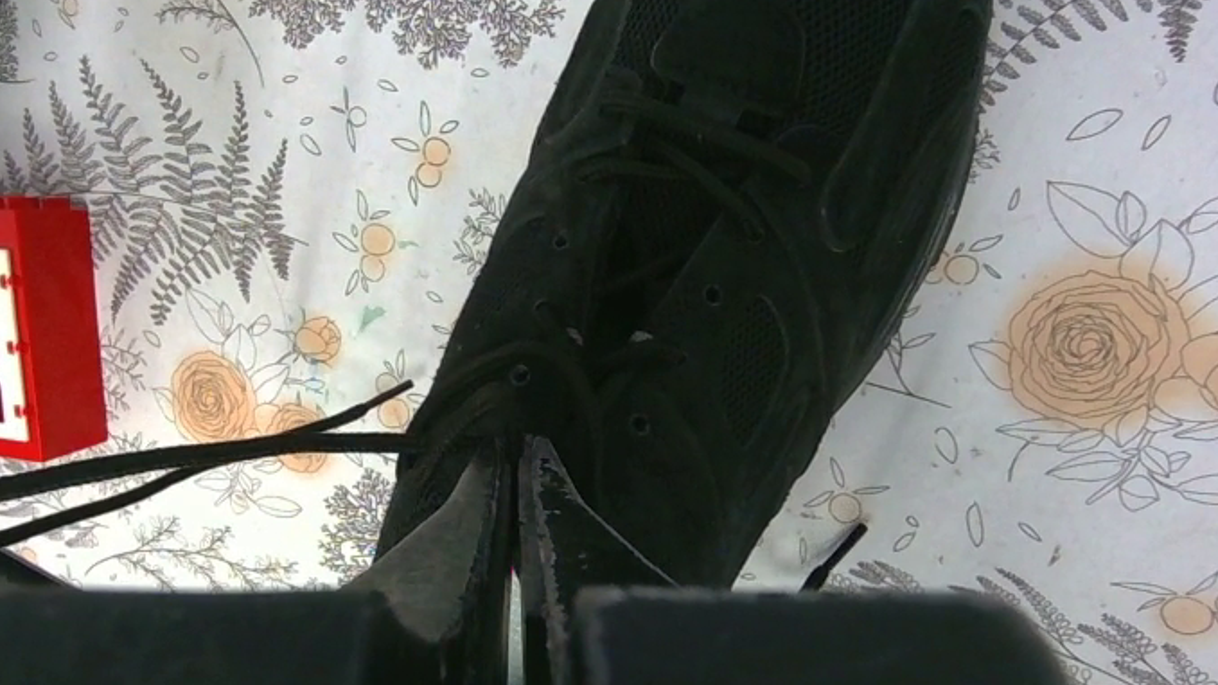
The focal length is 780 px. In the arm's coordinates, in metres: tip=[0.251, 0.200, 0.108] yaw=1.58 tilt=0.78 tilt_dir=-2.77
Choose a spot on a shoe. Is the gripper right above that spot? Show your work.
Shoe: pixel (791, 96)
Where the gripper would land: (629, 363)
Error right in the picture ≈ 0.047 m
Error up in the picture ≈ 0.069 m
Picture right, in the arm's axes = (cos(yaw), sin(yaw)) = (cos(1.58), sin(1.58)) = (-0.009, 1.000)
Picture up, in the arm's axes = (-sin(yaw), cos(yaw)) = (-1.000, -0.009)
Move = error right × picture right + error up × picture up = 0.047 × (-0.009, 1.000) + 0.069 × (-1.000, -0.009) = (-0.069, 0.046) m
Target = tip + move = (0.251, 0.200) + (-0.069, 0.046) = (0.182, 0.246) m
Length of the move = √((-0.069)² + 0.046²) = 0.083 m
Lined up (within 0.02 m)? 0.083 ≥ 0.02, so no
